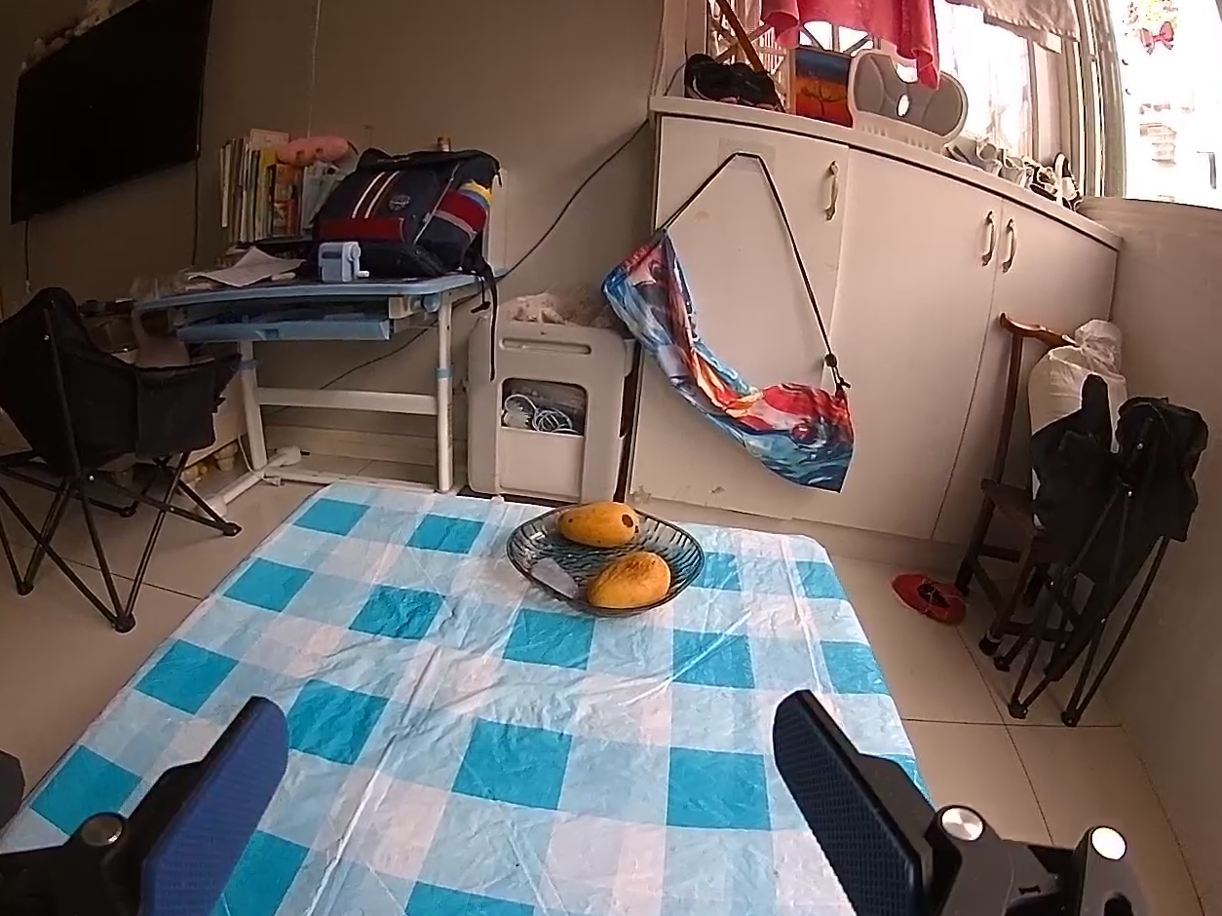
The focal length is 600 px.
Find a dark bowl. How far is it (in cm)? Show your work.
Position in the image: (533, 548)
Edges: (510, 560), (701, 567)
Apparent span = √((701 - 510)² + (567 - 560)²) = 191 px
Actual span ≈ 14.9 cm
Distance = focal length × actual span / apparent span = 600 × 14.9 / 191 = 46.8 cm
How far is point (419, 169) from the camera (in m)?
1.028
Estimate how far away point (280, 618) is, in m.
0.397
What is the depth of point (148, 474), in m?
1.464
